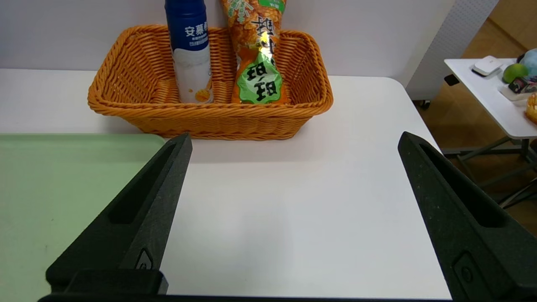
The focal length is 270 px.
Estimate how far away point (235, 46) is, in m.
0.395
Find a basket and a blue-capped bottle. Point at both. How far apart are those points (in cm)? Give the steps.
Basket: pixel (133, 93), depth ~ 39.1 cm
Blue-capped bottle: pixel (185, 23), depth ~ 30.8 cm
Offset in the image plane ~ 11.8 cm
Depth offset = 39.1 - 30.8 = 8.3 cm
Straight-line distance = sqrt(offset in the image plane**2 + depth offset**2) = sqrt(11.8**2 + 8.3**2) = 14.4 cm
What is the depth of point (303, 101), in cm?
40.6
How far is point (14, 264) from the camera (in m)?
0.270
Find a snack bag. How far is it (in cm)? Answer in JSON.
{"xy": [254, 15], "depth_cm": 36.3}
